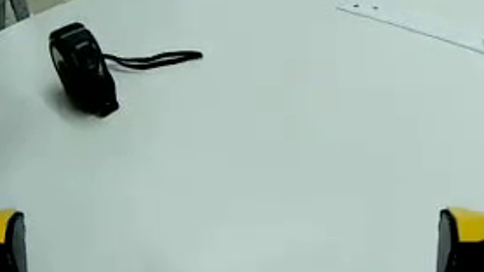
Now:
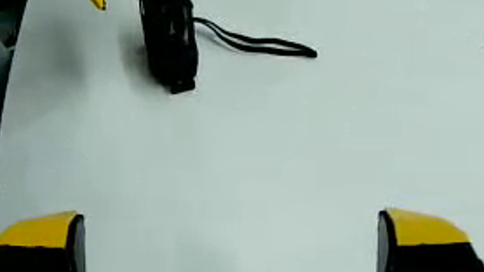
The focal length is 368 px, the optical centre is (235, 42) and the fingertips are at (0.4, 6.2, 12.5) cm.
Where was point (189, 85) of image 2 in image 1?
[115, 105]
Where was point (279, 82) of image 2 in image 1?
[181, 84]
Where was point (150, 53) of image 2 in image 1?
[70, 92]
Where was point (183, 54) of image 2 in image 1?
[102, 82]
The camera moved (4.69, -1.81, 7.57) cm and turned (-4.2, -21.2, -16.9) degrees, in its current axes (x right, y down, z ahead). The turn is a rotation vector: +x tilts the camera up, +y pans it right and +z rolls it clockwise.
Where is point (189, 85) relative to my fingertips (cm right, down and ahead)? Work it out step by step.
In image 1: (115, 105)
Lens distortion: too large to triangulate
Depth by eye ≈ 33.9 cm
Right of the camera = (x - centre x) * depth / focal length = (189 - 235) * 33.9 / 368 = -4.2 cm
Down from the camera = (y - centre y) * depth / focal length = (85 - 42) * 33.9 / 368 = 4.0 cm
From the fingertips = (right, down, depth) - fingertips = (-4.2, 4.0, 33.9) - (0.4, 6.2, 12.5) = (-4.6, -2.2, 21.4) cm
Between the fingers? no
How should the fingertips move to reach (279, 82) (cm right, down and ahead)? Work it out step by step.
In image 1: (181, 84)
Lens distortion: small
Corrected for the turn = (181, 84) rotated by (4.2, 21.2, 16.9) degrees = (311, 60)
Parallax in x = 311 - 279 = 32 px
Pixels from centre = 311 - 235 = 76 px
Depth = (focal length * move right - pixels from centre * move ahead) / parallax = (368 * 4.69 - 76 * 7.57) / 32 = (1725.92 - 575.32) / 32 = 1150.6 / 32 = 36.0 cm
Right of the camera = (x - centre x) * depth / focal length = (279 - 235) * 36.0 / 368 = 4.3 cm
Down from the camera = (y - centre y) * depth / focal length = (82 - 42) * 36.0 / 368 = 3.9 cm
From the fingertips = (right, down, depth) - fingertips = (4.3, 3.9, 36.0) - (0.4, 6.2, 12.5) = (3.9, -2.3, 23.5) cm
Between the fingers? no
